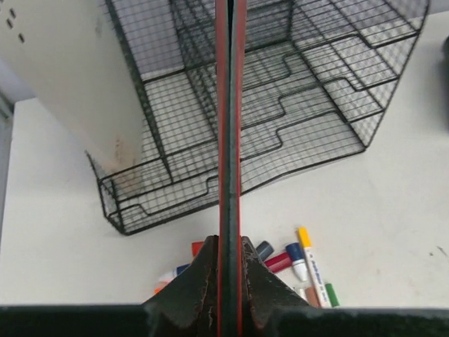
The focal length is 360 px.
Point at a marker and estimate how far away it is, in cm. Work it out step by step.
Pixel: (299, 267)
Edge pixels: (291, 244), (304, 281)
Apparent size = √((304 - 291)² + (281 - 244)²) = 39 px
Physical size ≈ 5.1 cm
Distance = focal length × physical size / apparent size = 360 × 5.1 / 39 = 47.1 cm
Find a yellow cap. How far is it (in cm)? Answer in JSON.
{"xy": [304, 238], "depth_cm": 48.9}
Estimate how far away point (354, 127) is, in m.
0.58
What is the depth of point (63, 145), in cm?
62.1
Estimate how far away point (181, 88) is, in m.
0.66
